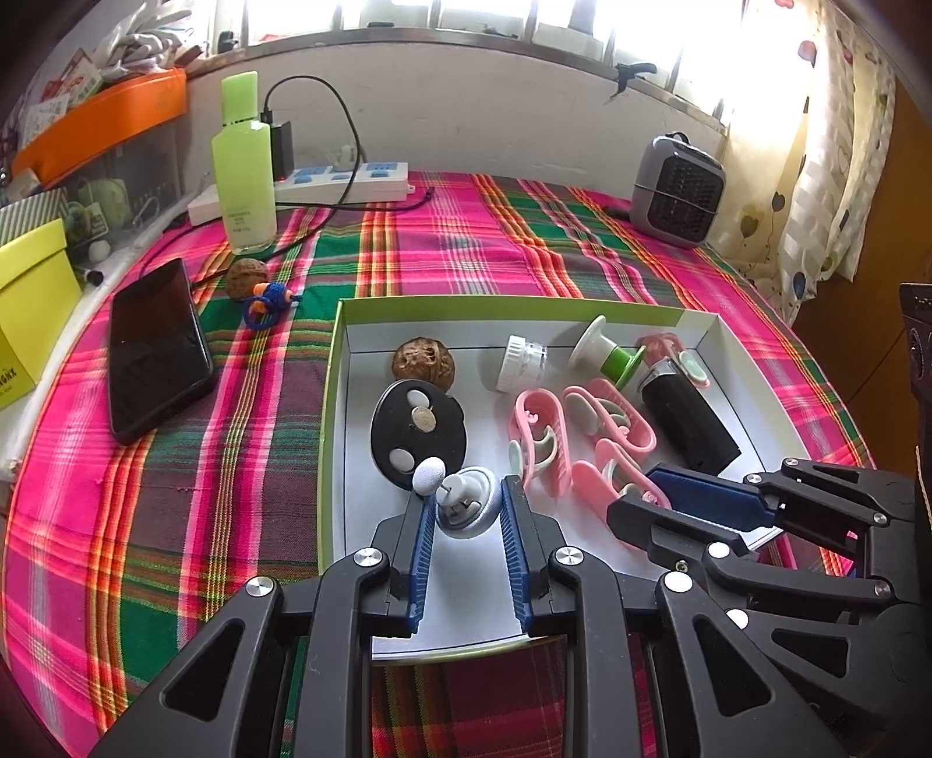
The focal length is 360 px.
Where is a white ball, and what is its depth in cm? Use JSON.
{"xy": [431, 472], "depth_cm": 10.8}
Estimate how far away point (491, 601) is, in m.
0.115
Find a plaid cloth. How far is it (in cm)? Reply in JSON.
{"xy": [225, 493], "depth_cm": 12.5}
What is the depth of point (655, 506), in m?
0.108
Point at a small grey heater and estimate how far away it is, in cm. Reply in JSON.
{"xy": [681, 182], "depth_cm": 30.7}
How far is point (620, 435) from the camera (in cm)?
14.6
